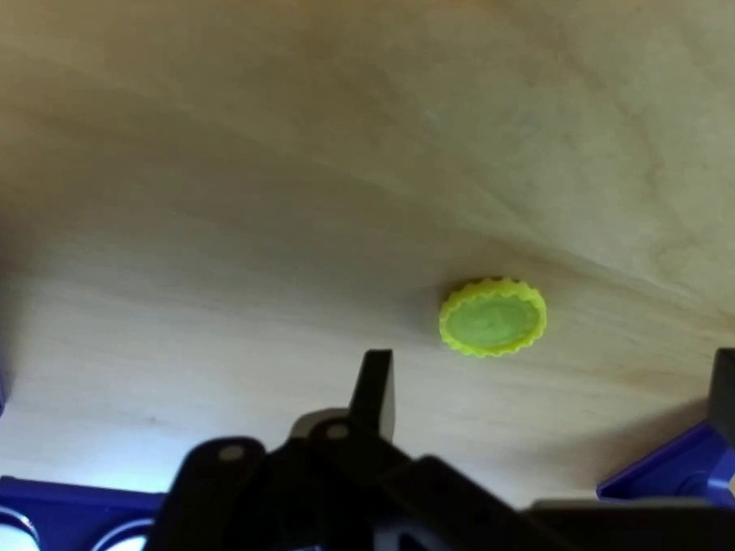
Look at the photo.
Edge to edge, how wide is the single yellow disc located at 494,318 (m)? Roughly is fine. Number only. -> 0.03
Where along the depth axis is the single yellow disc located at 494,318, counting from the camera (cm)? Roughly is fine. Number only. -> 17
